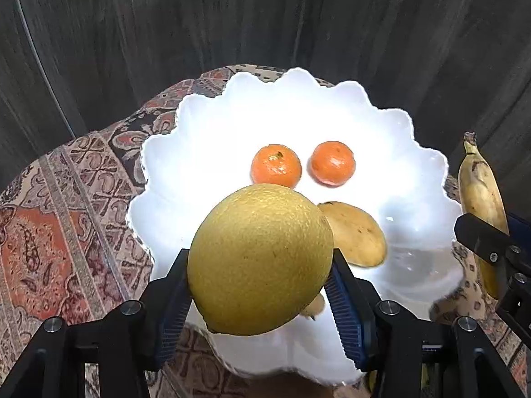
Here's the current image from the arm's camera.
The large yellow lemon is where the banana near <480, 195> has to end up. Which way does it move, left or right?
Answer:
Left.
To get the large yellow lemon over to the white scalloped bowl near <397, 183>, would it have to go right or left in the image?
Answer:
Right.
Against the large yellow lemon as a reference, what is the depth of the banana relative to the camera? Answer farther or closer.
Answer:
Farther.
In terms of width, is the large yellow lemon smaller than 2 cm? Reply YES or NO.
Answer:
NO.
